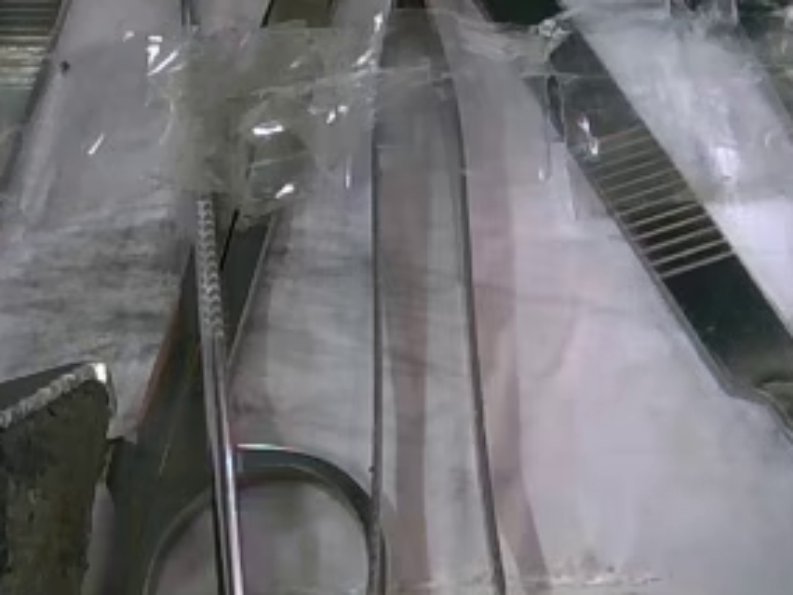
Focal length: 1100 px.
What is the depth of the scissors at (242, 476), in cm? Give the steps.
True size ≈ 2.3 cm
Edges: (119, 456), (369, 498)
Apparent size = √((369 - 119)² + (498 - 456)²) = 254 px
Depth = focal length × true size / apparent size = 1100 × 2.3 / 254 = 10.0 cm
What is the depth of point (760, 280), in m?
0.11
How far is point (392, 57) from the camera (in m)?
0.14
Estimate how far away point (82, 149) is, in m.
0.13
